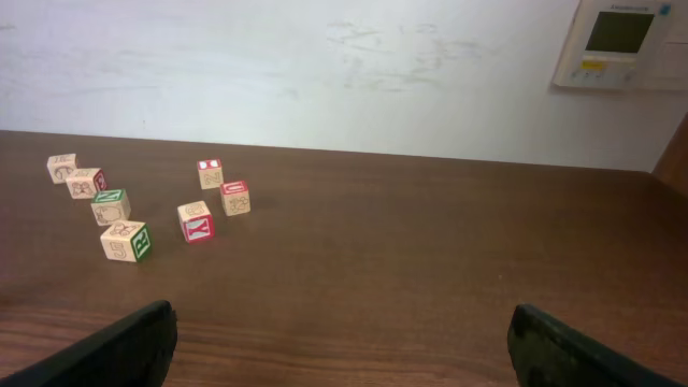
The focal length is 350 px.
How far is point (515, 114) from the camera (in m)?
0.59
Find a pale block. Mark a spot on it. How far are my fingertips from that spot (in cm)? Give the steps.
Where the fingertips would meet: at (340, 320), depth ≈ 9.5 cm
Pale block: at (125, 238), depth ≈ 33.5 cm
Forward = object depth - fingertip depth = 33.5 - 9.5 = 24.0 cm
Right of the fingertips ≈ -20.8 cm
Down from the fingertips ≈ 1.0 cm
Distance = √(forward² + right² + down²) = √(24.0² + (-20.8)² + 1.0²) = 31.8 cm
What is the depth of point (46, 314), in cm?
28.8
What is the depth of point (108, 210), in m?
0.39
